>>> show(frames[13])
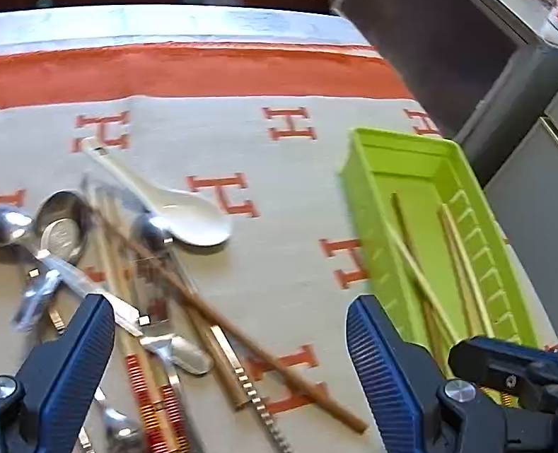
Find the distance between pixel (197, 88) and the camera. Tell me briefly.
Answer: 402 mm from the camera.
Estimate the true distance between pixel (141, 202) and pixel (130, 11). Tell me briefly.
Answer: Looks like 299 mm.
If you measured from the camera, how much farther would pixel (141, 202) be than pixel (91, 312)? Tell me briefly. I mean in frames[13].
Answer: Around 196 mm, I think.
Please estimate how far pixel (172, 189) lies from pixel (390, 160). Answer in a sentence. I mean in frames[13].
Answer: They're about 197 mm apart.
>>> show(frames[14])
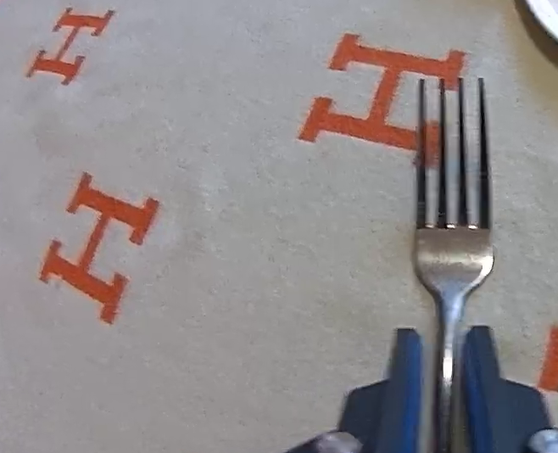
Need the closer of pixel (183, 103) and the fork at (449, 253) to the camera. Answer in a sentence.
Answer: The closer one is the fork at (449, 253).
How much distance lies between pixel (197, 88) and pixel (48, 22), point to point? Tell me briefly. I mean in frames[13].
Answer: Roughly 213 mm.
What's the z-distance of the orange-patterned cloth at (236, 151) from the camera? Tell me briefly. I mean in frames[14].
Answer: 172 mm or so.
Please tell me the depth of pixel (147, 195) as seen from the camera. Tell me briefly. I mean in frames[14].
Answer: About 179 mm from the camera.
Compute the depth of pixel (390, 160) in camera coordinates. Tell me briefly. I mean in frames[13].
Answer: Roughly 388 mm.
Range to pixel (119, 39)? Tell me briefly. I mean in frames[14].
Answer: Maybe 223 mm.
